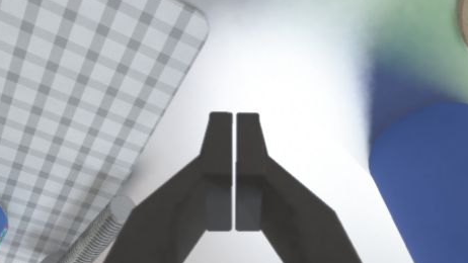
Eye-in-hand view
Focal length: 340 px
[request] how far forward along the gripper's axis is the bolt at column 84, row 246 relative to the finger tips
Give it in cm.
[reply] 4
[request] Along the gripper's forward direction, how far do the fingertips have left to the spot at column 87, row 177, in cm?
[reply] 7
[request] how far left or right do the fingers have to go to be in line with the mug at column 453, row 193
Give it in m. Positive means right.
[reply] 0.11
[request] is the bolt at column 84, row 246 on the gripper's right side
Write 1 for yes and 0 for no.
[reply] 0
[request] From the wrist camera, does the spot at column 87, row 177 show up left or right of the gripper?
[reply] left
